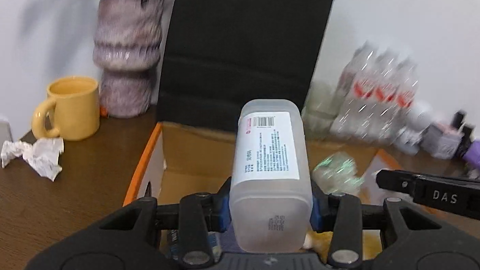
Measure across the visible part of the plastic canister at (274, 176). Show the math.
Physical size ≈ 3.7 cm
Endpoints: (231, 176), (309, 176)
Size in the image = 309 − 231 = 78 px
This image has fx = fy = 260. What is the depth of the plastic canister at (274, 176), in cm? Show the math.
Depth = focal length × physical size / size in the image = 260 × 3.7 / 78 = 12.3 cm
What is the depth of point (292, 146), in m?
0.13
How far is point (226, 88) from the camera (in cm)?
42.3
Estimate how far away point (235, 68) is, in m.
0.41
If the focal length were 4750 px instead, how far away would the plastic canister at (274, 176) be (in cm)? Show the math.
Depth = focal length × physical size / size in the image = 4750 × 3.7 / 78 = 225.3 cm
